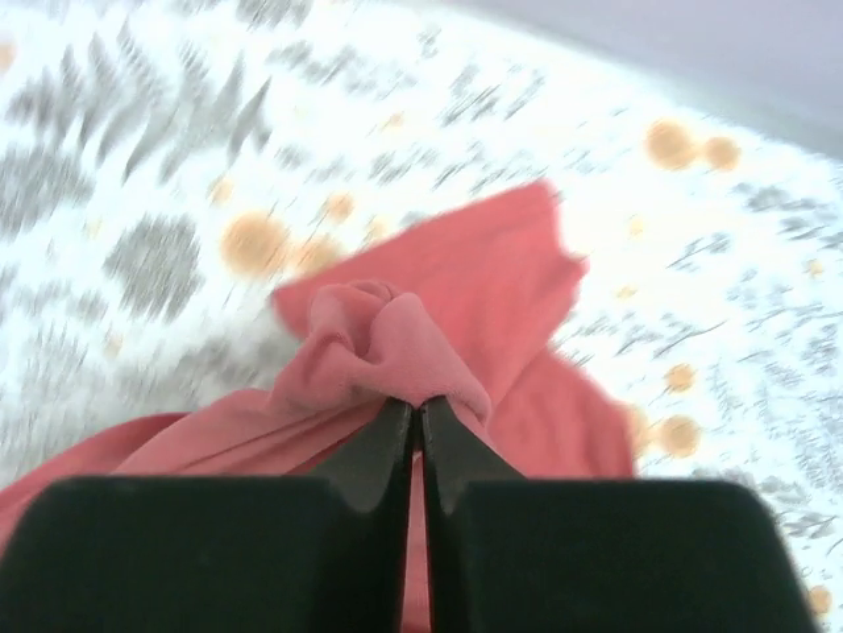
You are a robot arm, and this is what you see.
tcp to the red cloth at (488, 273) along the approach axis, how far
Give it in cm. Digits only.
15.6
how far is the red cloth off the gripper centerline, left or right (cm)? Digits only. Count right as positive.
4.3
